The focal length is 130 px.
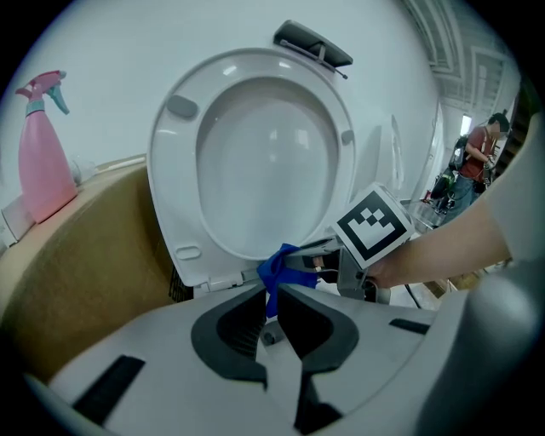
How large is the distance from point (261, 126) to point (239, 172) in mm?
73

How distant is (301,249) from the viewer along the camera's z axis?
0.211m

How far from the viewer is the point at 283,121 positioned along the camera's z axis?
16.5 centimetres

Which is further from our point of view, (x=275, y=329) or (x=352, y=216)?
(x=275, y=329)

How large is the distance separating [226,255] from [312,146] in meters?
0.256

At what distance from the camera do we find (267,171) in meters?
0.194

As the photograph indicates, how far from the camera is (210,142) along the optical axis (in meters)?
0.144

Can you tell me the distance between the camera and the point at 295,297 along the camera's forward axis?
79 millimetres

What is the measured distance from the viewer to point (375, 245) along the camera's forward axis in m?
0.104

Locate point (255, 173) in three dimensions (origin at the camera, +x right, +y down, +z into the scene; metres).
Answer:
(-0.024, -0.070, 0.188)

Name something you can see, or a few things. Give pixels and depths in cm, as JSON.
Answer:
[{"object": "cloth", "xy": [274, 266], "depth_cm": 21.4}]

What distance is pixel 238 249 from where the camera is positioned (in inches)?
9.50

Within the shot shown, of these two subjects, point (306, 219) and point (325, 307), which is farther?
point (306, 219)

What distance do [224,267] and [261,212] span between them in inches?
5.52

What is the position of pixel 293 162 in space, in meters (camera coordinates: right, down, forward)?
(0.036, -0.095, 0.202)

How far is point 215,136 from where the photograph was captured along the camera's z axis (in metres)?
0.142

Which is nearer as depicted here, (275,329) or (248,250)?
(248,250)

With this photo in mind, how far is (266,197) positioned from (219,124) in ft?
0.423
